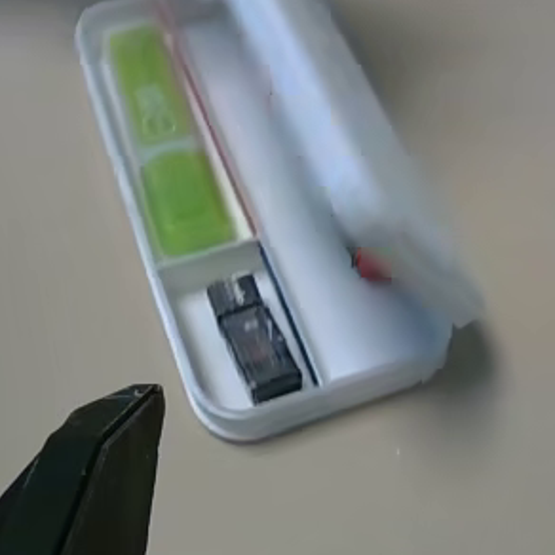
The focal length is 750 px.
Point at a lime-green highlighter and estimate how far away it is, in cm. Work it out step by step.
Location: (189, 221)
Opposite edges: (136, 150), (195, 129)
Size in pixels = sqrt((195 - 136)^2 + (150 - 129)^2) = 63 px
True size ≈ 2.4 cm
Distance = focal length * true size / size in pixels = 750 * 2.4 / 63 = 28.6 cm
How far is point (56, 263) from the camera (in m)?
0.276
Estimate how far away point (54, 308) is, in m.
0.265
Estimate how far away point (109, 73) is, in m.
0.311
